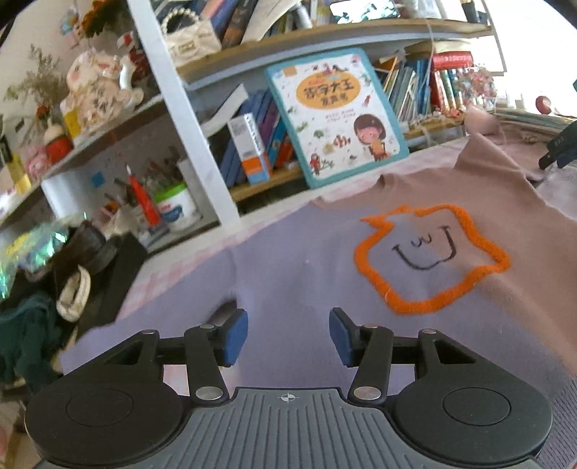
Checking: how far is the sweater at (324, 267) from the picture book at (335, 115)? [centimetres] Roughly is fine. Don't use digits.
Thirty-seven centimetres.

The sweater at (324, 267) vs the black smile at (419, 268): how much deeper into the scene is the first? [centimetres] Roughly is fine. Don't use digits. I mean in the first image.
Five centimetres.

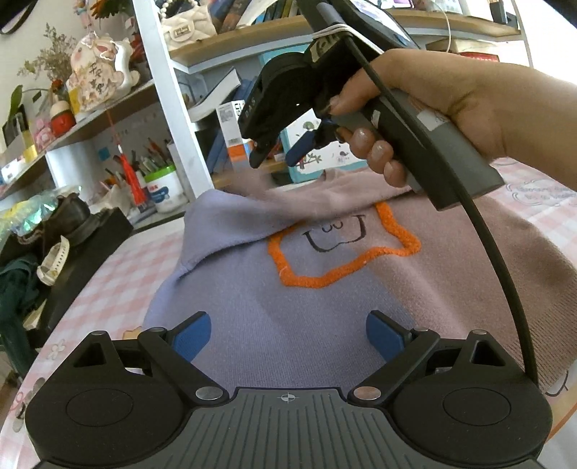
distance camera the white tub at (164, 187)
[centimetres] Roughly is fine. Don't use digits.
Fifty-four centimetres.

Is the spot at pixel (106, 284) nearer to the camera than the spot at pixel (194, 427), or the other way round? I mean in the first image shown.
The spot at pixel (194, 427).

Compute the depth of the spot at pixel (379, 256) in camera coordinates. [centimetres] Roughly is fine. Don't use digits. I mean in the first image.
Twenty-six centimetres.

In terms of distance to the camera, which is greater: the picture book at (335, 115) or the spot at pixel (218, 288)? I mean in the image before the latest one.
The picture book at (335, 115).

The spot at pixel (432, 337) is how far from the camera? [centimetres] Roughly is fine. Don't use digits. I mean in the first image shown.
Eight centimetres.

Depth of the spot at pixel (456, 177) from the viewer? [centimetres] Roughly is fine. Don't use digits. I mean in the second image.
Nine centimetres.

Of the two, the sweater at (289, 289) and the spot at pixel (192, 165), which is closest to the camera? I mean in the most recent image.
The sweater at (289, 289).

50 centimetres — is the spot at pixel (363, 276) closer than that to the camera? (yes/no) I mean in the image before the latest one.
Yes.

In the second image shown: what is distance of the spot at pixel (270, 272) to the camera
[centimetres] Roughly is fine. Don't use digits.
Twenty-four centimetres.

